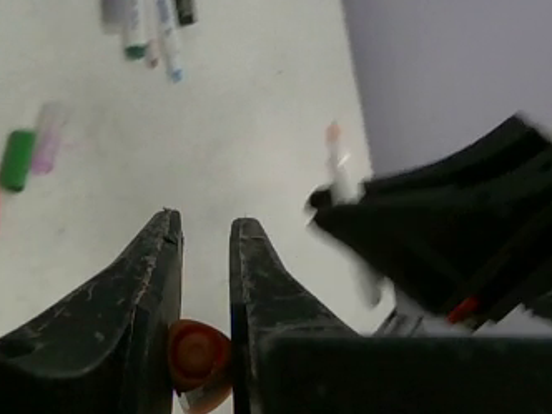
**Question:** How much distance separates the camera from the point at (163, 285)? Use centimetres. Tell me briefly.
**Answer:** Around 10.6 cm.

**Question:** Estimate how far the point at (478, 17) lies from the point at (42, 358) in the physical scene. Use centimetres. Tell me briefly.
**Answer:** 75.8 cm or so.

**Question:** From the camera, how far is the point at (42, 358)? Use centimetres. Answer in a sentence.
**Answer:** It's roughly 7.0 cm from the lens.

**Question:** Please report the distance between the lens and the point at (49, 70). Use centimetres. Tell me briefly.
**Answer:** Looks like 34.4 cm.

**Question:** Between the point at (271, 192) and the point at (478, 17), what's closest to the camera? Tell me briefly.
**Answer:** The point at (271, 192), by the look of it.

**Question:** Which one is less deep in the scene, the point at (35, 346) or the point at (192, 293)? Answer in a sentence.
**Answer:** The point at (35, 346) is nearer.

